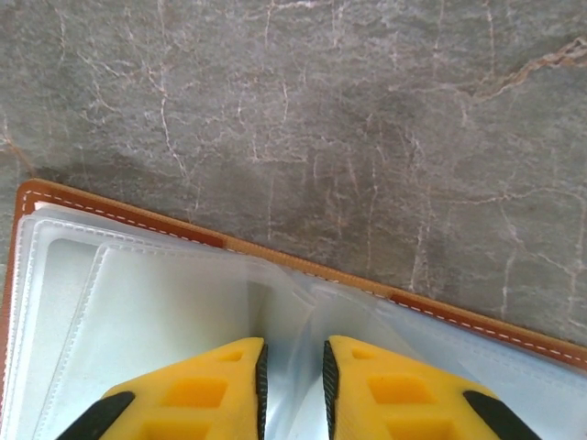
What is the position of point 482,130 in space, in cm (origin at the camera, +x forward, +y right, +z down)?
(7.8, 4.1, -1.9)

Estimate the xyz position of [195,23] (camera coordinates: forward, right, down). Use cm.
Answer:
(8.3, -2.4, -4.5)

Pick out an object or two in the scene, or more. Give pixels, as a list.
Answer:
- clear sleeve (183, 302)

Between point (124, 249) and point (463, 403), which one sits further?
point (124, 249)

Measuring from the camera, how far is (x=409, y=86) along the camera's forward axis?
0.08 metres

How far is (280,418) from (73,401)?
57 millimetres

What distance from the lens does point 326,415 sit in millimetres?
93

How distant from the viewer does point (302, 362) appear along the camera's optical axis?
0.09 m

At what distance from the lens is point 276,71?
3.24 inches

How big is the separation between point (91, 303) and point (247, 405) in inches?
2.07

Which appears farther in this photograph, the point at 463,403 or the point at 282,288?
the point at 282,288

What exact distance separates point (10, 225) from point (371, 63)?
0.358 feet

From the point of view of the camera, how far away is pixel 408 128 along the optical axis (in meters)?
0.08

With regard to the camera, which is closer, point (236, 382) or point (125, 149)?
point (236, 382)

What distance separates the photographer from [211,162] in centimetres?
9.0

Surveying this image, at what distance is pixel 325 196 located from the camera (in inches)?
3.42

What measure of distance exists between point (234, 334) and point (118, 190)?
0.05 metres

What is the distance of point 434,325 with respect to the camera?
8.4cm
